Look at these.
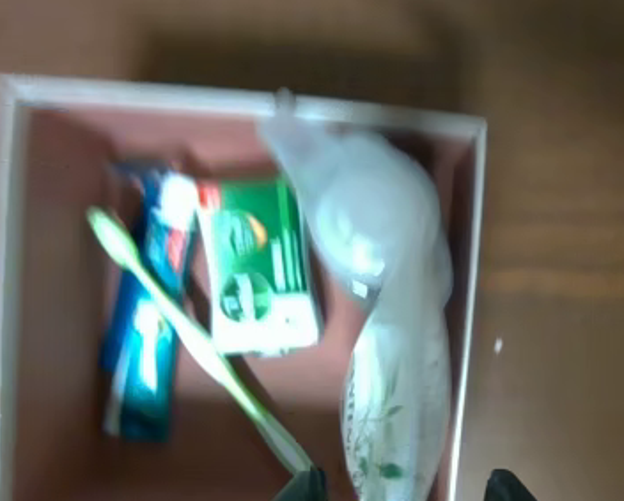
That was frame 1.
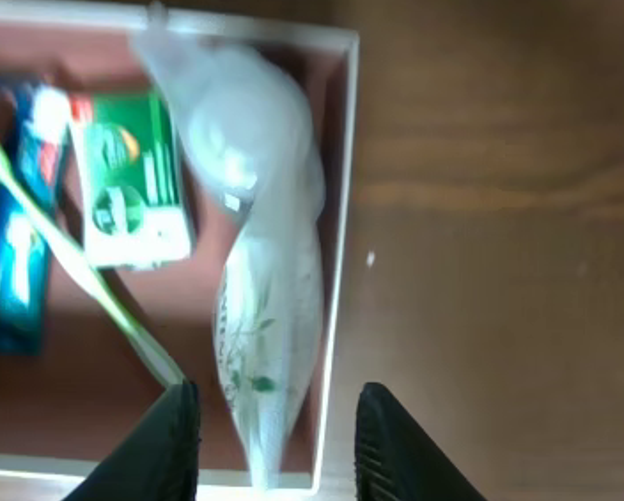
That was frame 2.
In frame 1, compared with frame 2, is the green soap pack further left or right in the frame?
Right
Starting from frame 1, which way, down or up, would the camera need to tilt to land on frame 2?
Down
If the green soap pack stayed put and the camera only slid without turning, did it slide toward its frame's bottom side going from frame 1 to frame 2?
Yes
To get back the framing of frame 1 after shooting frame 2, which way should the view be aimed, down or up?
Up
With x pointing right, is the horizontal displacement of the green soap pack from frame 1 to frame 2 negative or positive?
Negative
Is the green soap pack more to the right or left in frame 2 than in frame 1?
Left
